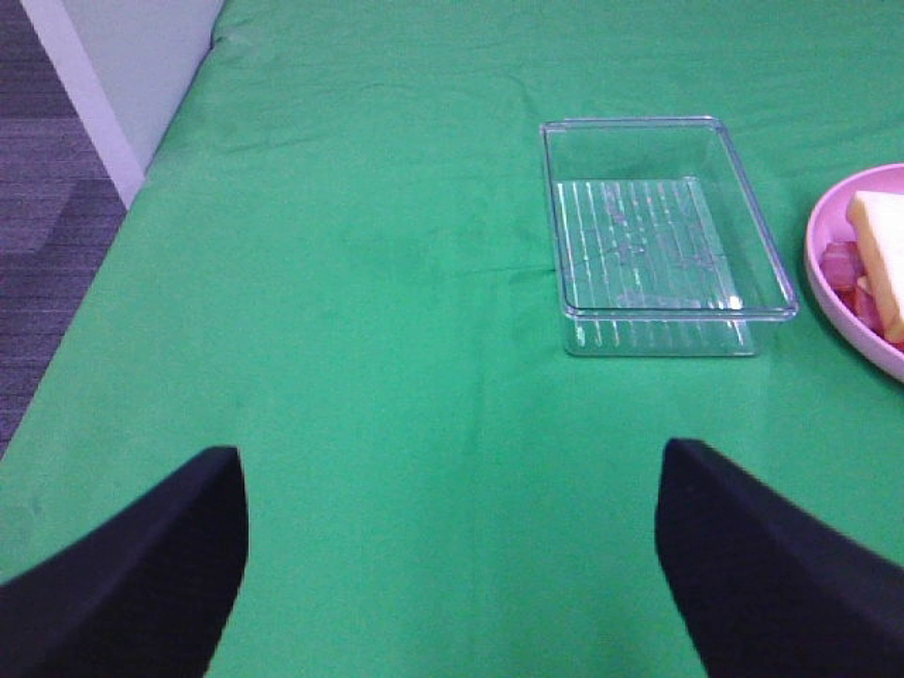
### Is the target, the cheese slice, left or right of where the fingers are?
right

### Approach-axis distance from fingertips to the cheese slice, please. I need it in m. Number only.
0.337

